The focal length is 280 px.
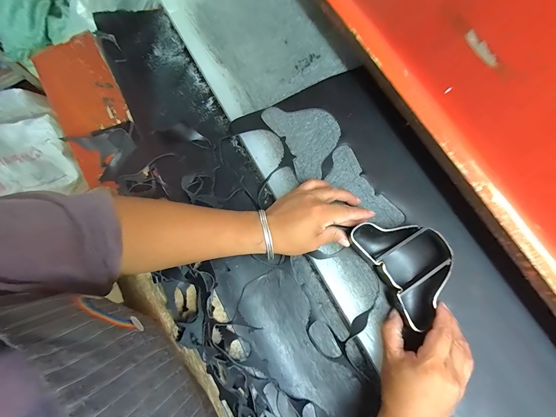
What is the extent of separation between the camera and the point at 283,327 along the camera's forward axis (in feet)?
1.270

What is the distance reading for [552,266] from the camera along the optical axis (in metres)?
0.294

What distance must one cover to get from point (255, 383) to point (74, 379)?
24.7 cm

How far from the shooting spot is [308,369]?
1.236 ft

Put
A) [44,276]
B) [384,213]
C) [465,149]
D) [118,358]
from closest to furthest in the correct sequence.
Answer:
1. [118,358]
2. [44,276]
3. [465,149]
4. [384,213]

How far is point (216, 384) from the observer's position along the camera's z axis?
363 mm

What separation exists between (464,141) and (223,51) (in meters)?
0.375

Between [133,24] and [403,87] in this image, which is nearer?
[403,87]

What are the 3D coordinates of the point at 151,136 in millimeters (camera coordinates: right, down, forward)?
(-192, -110, 422)

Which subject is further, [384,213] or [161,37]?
[161,37]

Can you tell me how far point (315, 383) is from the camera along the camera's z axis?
373 millimetres

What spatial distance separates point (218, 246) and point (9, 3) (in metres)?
0.895

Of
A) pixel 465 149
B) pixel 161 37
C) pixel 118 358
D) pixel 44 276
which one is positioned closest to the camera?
pixel 118 358

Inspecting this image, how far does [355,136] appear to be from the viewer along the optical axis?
40.9 cm

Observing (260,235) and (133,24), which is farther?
(133,24)

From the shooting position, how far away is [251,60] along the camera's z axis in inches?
17.18

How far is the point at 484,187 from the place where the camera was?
12.56 inches

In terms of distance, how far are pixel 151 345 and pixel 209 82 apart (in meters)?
0.391

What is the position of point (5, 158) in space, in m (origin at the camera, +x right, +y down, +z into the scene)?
(-1.035, -0.189, 1.053)

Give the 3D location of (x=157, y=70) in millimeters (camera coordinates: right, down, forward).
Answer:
(-207, -237, 478)

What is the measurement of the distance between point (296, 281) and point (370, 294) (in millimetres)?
103

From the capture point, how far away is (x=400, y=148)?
40.0 centimetres

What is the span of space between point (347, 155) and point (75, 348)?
1.198ft
